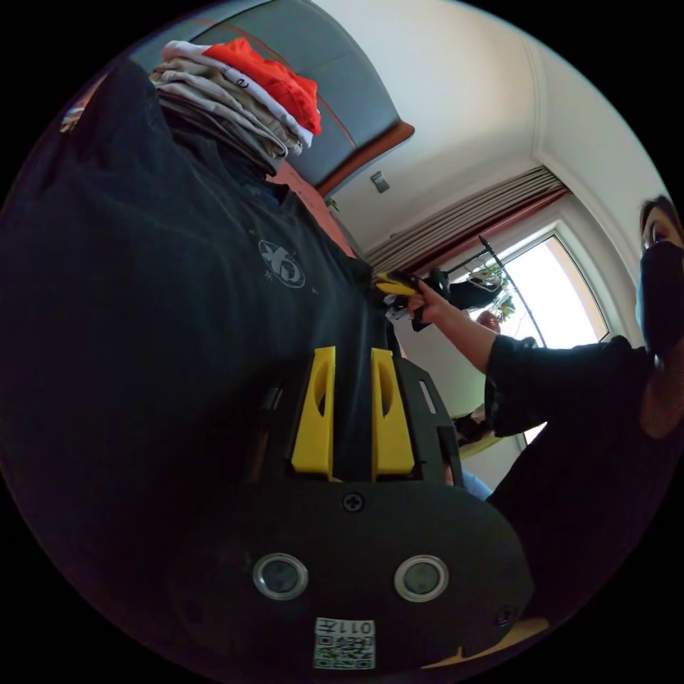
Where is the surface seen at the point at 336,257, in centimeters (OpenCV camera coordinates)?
(-2.8, -28.8, 59.3)

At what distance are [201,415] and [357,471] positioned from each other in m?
0.183

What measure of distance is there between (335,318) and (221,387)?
10.24 inches

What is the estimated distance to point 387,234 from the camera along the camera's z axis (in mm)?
2361

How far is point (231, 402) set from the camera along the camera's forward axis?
0.130 metres

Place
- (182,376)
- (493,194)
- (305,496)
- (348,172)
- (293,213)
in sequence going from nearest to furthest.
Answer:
(305,496), (182,376), (293,213), (348,172), (493,194)

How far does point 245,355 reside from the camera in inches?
6.34

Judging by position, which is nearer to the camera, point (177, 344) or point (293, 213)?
point (177, 344)

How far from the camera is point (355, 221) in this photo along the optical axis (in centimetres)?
208.4

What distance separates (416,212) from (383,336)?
2473 millimetres

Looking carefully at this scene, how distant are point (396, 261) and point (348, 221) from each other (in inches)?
29.62

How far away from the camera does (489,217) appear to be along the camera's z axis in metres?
1.749

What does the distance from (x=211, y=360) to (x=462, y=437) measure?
5.930 ft

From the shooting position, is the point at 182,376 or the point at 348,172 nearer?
the point at 182,376

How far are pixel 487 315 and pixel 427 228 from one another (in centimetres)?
131.5

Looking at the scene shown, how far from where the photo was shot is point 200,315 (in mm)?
135

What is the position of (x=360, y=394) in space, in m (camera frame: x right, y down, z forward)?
(0.022, 0.069, 0.302)

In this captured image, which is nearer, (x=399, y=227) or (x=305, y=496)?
(x=305, y=496)

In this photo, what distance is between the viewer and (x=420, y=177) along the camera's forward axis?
1.677 metres

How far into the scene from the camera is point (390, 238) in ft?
7.578

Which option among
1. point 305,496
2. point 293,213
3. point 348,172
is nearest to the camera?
point 305,496

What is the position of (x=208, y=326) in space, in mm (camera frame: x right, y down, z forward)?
(-110, -18, 139)

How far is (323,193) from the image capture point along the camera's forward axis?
1226 millimetres
